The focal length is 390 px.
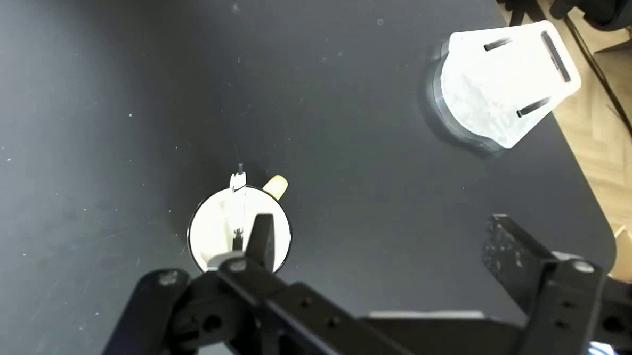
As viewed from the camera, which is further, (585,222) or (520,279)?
(585,222)

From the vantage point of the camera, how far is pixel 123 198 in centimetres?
40.9

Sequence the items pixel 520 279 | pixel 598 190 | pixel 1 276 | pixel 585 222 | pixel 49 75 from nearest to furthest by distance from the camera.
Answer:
pixel 520 279 < pixel 1 276 < pixel 49 75 < pixel 585 222 < pixel 598 190

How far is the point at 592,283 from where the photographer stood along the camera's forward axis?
0.353 ft

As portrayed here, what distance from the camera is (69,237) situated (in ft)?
1.26

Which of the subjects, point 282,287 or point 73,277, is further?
point 73,277

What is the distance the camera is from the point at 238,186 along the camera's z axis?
0.35 meters

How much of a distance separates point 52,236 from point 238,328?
0.35 meters

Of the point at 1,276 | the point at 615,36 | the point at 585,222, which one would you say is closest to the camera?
the point at 1,276

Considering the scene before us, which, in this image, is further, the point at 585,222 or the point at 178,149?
the point at 585,222

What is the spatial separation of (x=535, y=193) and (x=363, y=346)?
0.63m

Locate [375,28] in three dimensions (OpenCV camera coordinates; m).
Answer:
(0.086, -0.215, 0.570)

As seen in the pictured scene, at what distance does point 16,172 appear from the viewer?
0.38 metres

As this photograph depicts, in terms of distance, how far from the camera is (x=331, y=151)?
1.657ft

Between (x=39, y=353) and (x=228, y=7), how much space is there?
0.43 meters

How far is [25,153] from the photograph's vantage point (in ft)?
1.27

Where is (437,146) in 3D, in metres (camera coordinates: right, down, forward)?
(0.174, -0.044, 0.565)

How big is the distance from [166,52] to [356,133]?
25.4 cm

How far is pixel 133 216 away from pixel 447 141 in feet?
1.41

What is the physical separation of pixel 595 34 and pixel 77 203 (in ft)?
7.98

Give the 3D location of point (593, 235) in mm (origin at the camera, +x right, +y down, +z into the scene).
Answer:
(447, 94, 637)

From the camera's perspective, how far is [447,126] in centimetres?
57.7

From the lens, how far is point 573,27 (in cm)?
195.6
